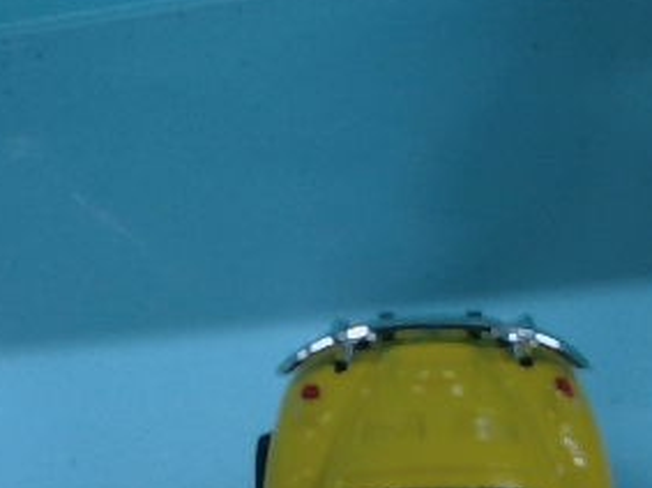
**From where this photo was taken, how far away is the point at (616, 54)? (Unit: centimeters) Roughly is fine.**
Around 19cm.

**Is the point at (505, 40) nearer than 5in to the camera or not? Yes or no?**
no

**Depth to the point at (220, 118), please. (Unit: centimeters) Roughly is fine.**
It's roughly 20cm from the lens.

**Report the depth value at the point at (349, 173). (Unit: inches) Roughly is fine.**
8in from the camera.

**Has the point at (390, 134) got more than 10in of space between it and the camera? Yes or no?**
no

